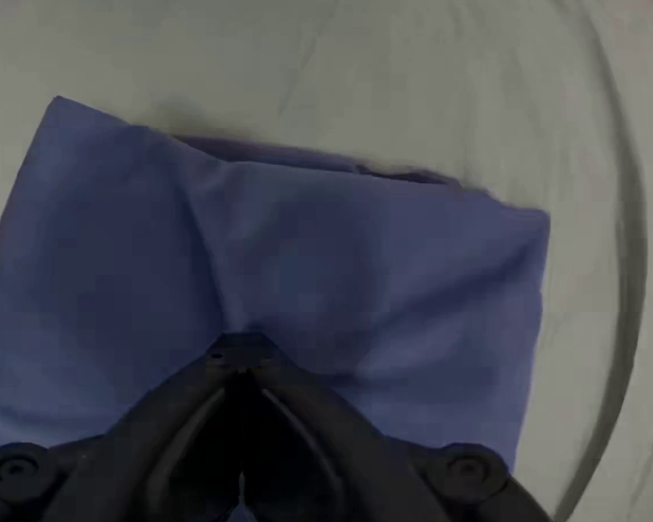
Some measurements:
1. Estimate depth: the spot at pixel <359, 66>. [inches] Round it.
6 inches
2. What's the range from the camera to the spot at pixel <232, 109> (inches)? Round it.
5 inches
3. The spot at pixel <278, 69> — depth (inches)? Round it.
6 inches
4. Between the spot at pixel <220, 1> and the spot at pixel <232, 109>, how far is it (inches)? Round it.
4 inches
5. How far away from the viewer does the spot at pixel <220, 1> sit (inches)? Round it.
6 inches
6. Depth of the spot at pixel <64, 3> from the viewer (inches)? Round it.
6 inches
7. What distance separates the spot at pixel <64, 3> from the spot at pixel <335, 89> (inches)? Round it.
11 inches
8. distance from camera to the spot at pixel <335, 89> (inches)? Round it.
6 inches
